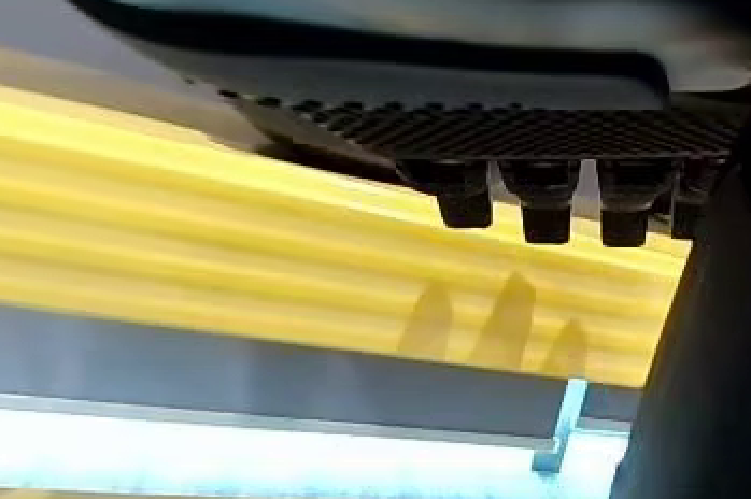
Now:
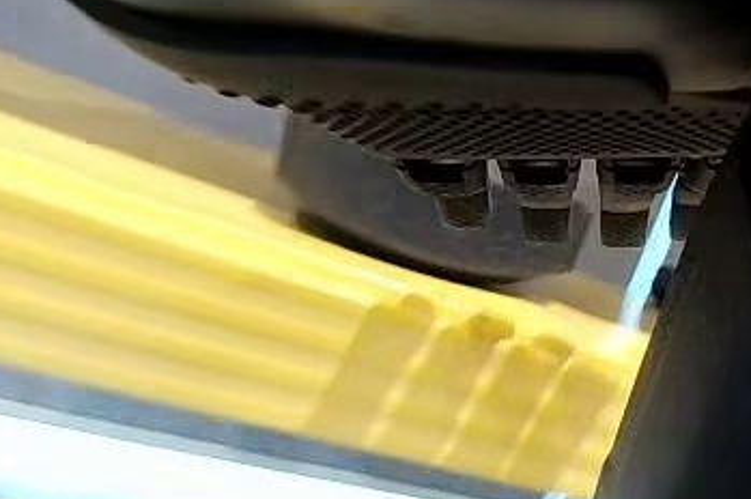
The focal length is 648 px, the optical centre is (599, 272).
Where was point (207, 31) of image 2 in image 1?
on the gripper
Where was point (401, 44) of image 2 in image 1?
on the gripper
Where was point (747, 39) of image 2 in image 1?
on the gripper
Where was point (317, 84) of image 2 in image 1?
on the gripper
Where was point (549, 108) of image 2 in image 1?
on the gripper
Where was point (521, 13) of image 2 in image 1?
on the gripper
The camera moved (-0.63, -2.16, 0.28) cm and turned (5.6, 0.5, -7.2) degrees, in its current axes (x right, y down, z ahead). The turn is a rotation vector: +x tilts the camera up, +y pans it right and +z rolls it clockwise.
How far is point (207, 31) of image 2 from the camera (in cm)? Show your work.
In image 1: it moves with the camera, so can't triangulate
Depth by eye ≈ 5.7 cm
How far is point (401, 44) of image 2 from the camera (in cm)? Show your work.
In image 1: it moves with the camera, so can't triangulate
Depth by eye ≈ 5.8 cm
